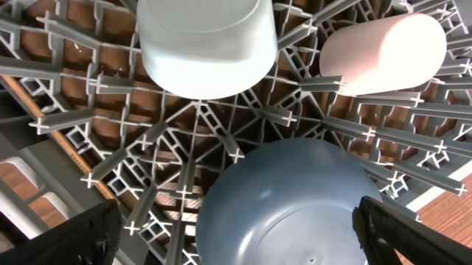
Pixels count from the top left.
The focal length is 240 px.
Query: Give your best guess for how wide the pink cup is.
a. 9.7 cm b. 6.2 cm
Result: b. 6.2 cm
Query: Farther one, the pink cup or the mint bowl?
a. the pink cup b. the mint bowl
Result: a. the pink cup
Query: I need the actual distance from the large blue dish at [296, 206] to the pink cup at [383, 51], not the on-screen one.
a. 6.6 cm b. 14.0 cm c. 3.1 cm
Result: b. 14.0 cm
